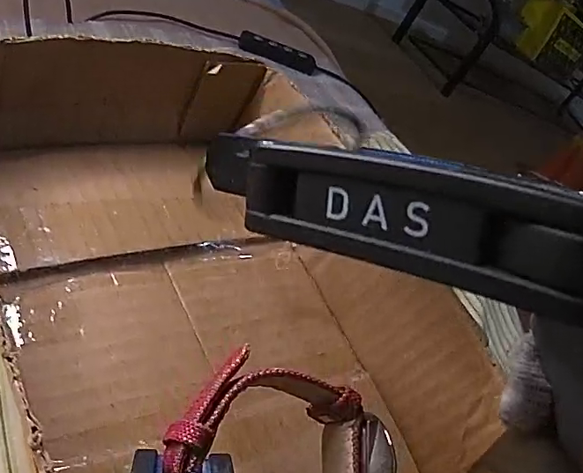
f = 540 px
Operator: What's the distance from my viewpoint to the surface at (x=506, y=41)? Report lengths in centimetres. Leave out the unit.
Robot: 179.0
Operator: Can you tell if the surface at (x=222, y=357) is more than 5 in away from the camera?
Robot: yes
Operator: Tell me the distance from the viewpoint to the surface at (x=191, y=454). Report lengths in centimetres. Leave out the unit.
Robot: 11.4
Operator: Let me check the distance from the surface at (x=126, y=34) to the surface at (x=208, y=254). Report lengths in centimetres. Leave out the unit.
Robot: 22.0
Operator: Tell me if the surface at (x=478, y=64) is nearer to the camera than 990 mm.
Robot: no
